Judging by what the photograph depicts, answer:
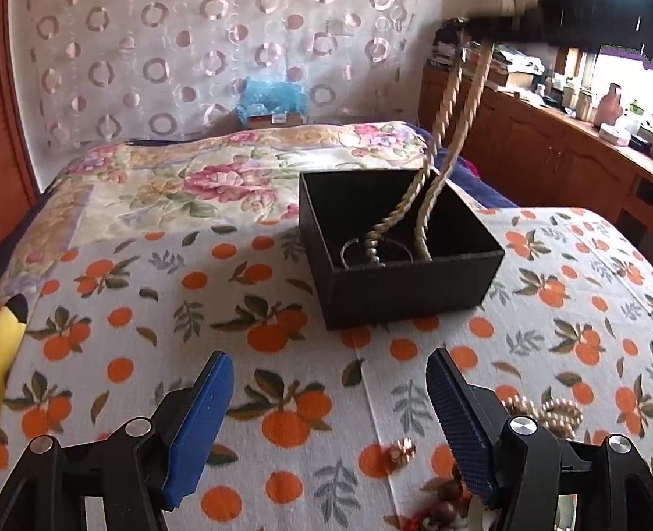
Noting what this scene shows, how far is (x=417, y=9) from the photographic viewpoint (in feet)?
5.595

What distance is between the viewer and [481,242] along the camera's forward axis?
255 mm

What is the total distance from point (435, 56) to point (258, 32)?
1107 millimetres

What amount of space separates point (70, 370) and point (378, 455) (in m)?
0.212

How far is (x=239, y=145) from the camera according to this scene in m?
1.230

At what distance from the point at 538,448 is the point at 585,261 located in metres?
0.362

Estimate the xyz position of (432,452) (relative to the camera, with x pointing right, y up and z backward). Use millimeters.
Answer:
(60, -107, -178)

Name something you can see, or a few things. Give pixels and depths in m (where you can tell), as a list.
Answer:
- orange-print cloth [216,323]: 0.242 m
- pearl necklace [465,123]
- black open box [408,271]: 0.219 m
- wooden cabinet [553,148]: 1.257 m
- floral quilt [227,177]: 1.051 m

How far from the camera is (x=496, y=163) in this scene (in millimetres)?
1618

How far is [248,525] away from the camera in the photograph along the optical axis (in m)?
0.142

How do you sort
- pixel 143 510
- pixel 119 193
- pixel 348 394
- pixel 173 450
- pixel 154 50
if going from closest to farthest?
pixel 143 510
pixel 173 450
pixel 348 394
pixel 119 193
pixel 154 50

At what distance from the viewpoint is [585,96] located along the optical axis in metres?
1.225

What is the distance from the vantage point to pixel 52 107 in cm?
141.6

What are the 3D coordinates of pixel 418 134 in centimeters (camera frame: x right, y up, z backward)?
(38.1, 54.7, -139.0)

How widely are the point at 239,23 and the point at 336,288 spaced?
1.933 metres

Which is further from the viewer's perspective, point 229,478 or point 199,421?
point 229,478

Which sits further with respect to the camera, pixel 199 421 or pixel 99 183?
pixel 99 183

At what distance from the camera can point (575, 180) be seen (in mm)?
1179
